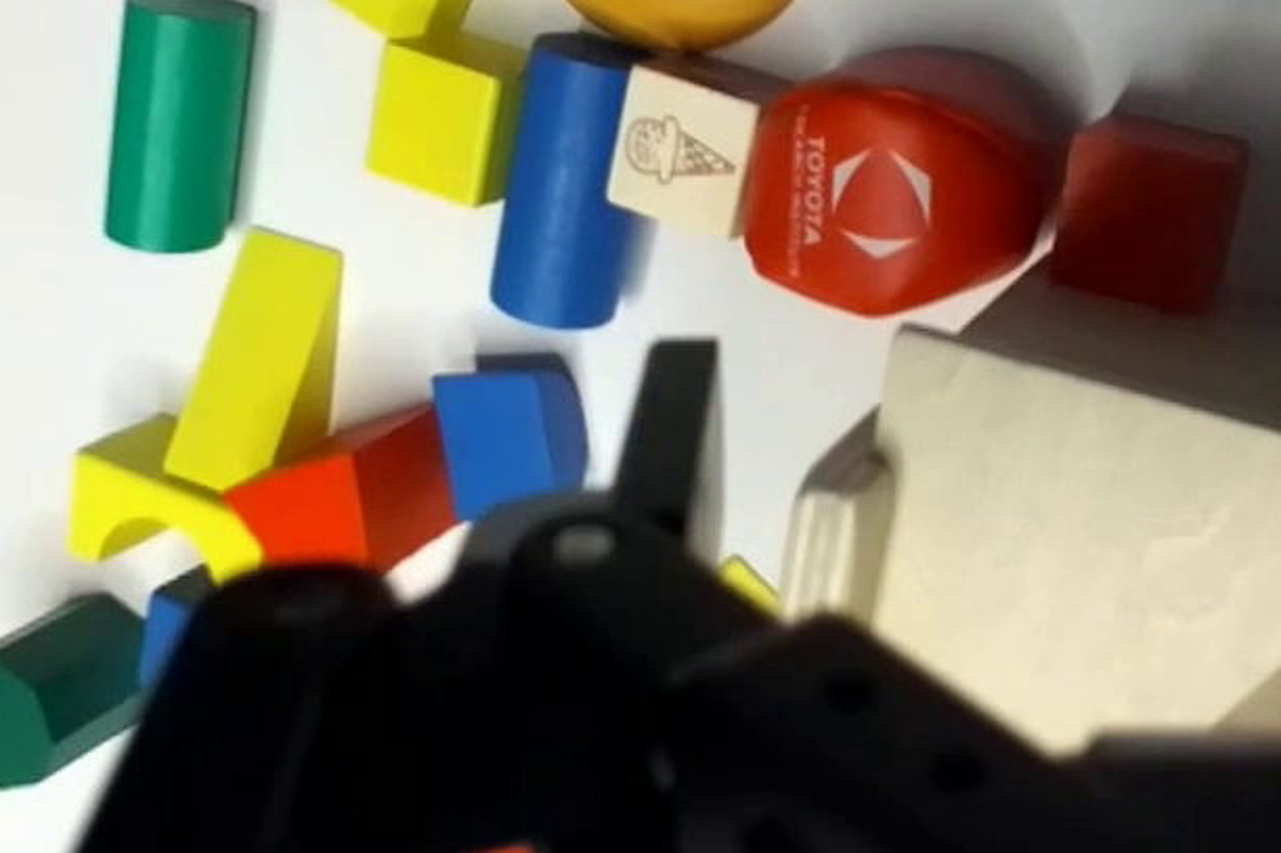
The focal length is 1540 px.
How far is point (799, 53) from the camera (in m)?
0.329
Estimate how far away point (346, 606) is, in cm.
10.6
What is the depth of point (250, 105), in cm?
38.2
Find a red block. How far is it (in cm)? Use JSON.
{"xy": [1158, 172], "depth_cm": 27.8}
